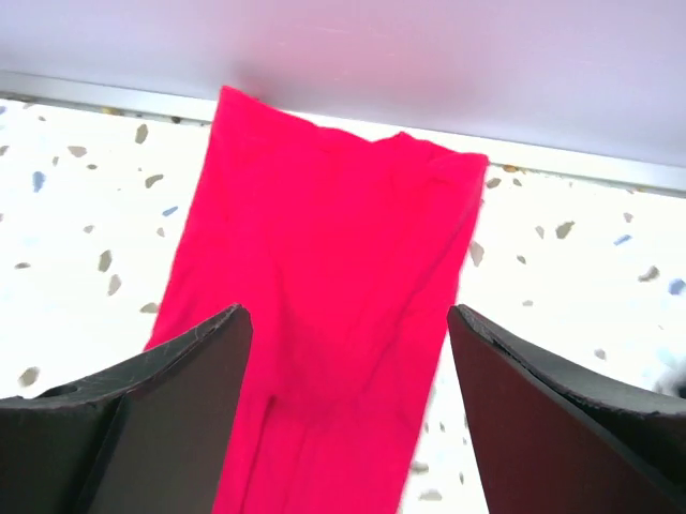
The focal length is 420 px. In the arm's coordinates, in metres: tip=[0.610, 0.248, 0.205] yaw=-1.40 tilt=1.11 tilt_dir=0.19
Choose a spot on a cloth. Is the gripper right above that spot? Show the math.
Cloth: at (325, 229)
Going straight down, the gripper lands at: (363, 341)
Gap right in the image ~ -0.030 m
Gap up in the image ~ 0.090 m
Image right, in the arm's axes = (cos(yaw), sin(yaw)) = (cos(-1.40), sin(-1.40)) = (0.170, -0.985)
Image up, in the arm's axes = (-sin(yaw), cos(yaw)) = (0.985, 0.170)
Move = gap right * image right + gap up * image up = -0.030 * (0.170, -0.985) + 0.090 * (0.985, 0.170) = (0.084, 0.045) m
New position = tip + move = (0.610, 0.248) + (0.084, 0.045) = (0.694, 0.293) m
Length of the move = sqrt(0.084**2 + 0.045**2) = 0.095 m
Lined up (within 0.02 m)? 0.095 >= 0.02, so no
